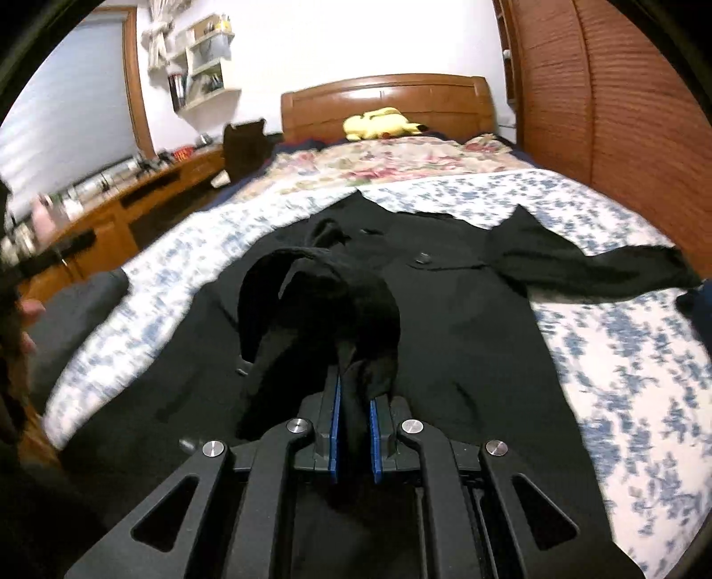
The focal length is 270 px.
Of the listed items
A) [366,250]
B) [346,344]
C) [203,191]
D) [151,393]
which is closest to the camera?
[346,344]

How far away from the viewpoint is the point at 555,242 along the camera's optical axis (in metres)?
0.29

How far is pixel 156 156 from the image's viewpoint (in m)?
1.30

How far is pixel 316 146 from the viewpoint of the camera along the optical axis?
1.45m

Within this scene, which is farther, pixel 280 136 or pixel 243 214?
pixel 280 136

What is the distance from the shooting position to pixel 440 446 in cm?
6.6

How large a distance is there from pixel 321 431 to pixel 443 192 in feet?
2.17

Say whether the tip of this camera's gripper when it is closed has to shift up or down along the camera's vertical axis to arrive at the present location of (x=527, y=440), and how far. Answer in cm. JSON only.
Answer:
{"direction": "down", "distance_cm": 5.7}

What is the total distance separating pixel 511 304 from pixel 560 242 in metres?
0.13

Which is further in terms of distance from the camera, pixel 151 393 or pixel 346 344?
pixel 151 393

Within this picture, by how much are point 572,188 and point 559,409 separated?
612mm

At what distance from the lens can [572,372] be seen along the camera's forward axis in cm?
19.9

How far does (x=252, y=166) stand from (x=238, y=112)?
0.83 meters

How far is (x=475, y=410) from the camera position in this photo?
182 mm

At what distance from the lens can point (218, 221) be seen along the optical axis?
71.4cm

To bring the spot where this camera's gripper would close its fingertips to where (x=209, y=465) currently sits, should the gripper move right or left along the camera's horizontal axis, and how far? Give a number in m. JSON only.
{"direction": "left", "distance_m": 0.038}

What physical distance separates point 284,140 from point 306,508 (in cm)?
200.5

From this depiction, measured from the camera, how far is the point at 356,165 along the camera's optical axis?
1.08 m

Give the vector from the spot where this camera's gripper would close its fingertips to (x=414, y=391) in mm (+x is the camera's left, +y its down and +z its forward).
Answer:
(-47, 31, 81)

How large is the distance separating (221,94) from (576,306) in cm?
242.1

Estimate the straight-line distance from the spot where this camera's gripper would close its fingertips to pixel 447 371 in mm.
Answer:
122

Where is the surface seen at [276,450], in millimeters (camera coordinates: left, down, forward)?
(20, 38, 64)

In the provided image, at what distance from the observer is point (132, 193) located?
1.00 m

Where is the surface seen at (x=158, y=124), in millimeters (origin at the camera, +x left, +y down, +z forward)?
(1456, -1355, 1332)

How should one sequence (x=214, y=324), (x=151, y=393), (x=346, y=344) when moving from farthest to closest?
(x=214, y=324), (x=151, y=393), (x=346, y=344)

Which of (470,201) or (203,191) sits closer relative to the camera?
(470,201)

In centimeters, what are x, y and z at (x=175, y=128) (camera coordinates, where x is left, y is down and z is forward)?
(140.1, -140.3, 150.9)
